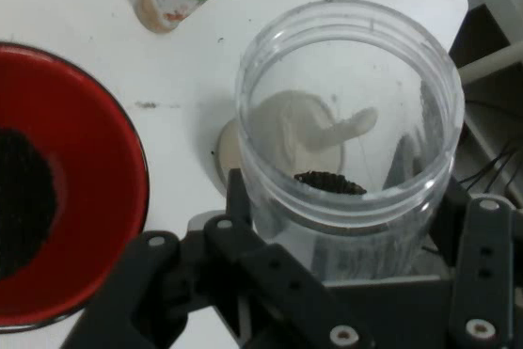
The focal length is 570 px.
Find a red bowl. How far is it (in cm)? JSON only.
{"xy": [85, 180], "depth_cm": 35.8}
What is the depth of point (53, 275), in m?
0.318
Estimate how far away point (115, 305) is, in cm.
11.3
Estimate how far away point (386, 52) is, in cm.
18.2
